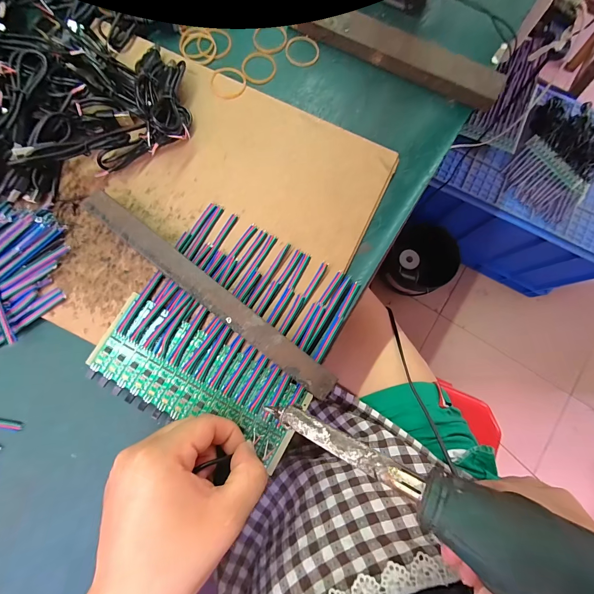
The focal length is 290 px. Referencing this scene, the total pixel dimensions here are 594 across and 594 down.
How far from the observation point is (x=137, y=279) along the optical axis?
24.1 cm

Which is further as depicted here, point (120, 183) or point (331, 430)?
point (120, 183)

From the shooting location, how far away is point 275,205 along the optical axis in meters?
0.252

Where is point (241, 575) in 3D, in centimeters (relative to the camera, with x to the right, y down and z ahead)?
(-6.2, 31.5, 33.2)

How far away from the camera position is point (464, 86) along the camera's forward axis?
26.0 cm

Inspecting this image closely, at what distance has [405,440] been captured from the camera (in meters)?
0.330

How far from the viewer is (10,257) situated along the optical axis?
231 mm

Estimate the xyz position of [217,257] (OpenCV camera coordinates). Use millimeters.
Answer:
(-66, -33, 244)

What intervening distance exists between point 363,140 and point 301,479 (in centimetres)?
34.9

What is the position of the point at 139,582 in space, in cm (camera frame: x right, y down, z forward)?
(-7.6, 13.8, 14.2)

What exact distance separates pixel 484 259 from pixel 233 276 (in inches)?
39.01

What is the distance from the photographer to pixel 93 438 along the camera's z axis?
0.740 ft

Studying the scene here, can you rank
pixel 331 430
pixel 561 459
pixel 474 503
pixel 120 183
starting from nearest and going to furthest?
pixel 474 503
pixel 331 430
pixel 120 183
pixel 561 459

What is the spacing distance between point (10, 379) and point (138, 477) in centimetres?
16.1

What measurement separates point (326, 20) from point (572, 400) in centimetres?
125.9

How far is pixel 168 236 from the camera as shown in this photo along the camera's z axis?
247 mm

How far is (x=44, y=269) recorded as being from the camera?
235mm

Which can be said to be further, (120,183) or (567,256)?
(567,256)

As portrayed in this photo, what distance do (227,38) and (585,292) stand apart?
1441 millimetres

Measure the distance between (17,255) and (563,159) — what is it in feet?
3.510

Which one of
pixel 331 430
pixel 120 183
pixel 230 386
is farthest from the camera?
pixel 120 183

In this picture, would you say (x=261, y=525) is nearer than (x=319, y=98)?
No

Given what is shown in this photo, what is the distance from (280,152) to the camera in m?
0.258
